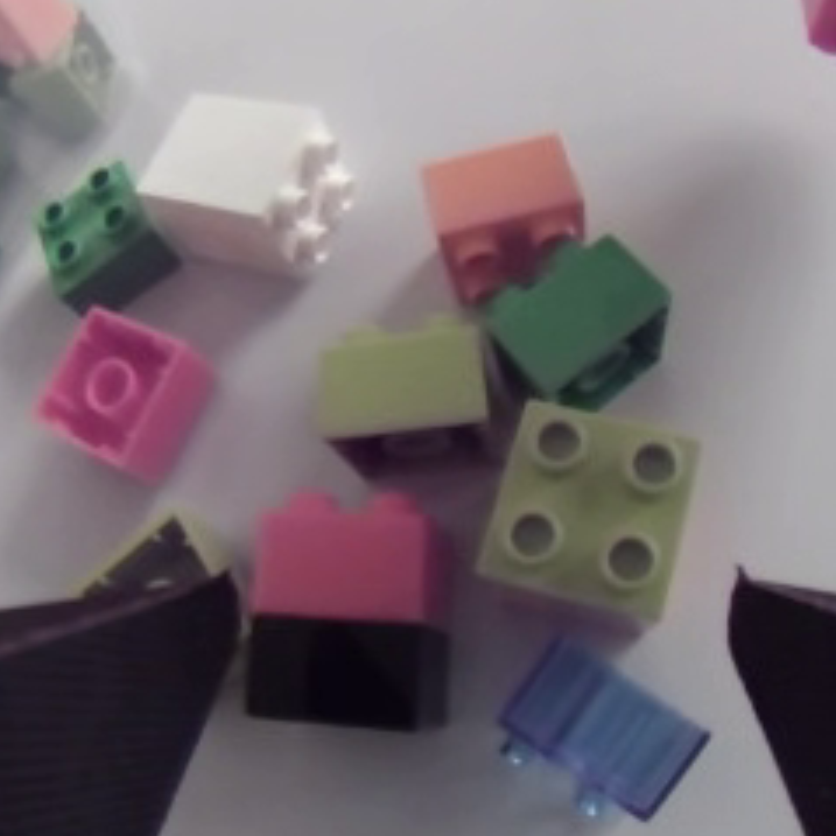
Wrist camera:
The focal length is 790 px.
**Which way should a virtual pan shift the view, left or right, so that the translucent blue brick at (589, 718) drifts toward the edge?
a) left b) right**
a

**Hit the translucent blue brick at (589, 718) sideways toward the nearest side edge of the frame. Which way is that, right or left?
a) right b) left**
a

